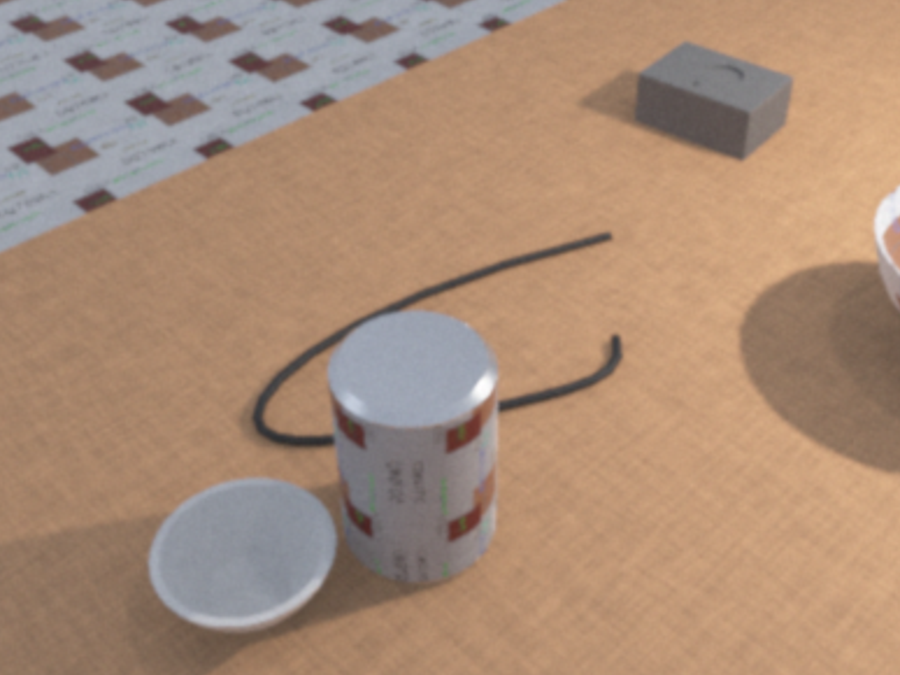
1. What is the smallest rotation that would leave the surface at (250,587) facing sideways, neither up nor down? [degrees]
90
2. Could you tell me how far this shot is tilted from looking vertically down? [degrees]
49
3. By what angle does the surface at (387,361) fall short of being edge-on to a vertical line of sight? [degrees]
90
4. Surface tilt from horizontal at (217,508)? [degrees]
62
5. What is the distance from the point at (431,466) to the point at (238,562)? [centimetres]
12.3
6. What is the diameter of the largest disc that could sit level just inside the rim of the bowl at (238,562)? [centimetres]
7.5
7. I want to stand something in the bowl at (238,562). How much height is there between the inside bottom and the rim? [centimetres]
2.9
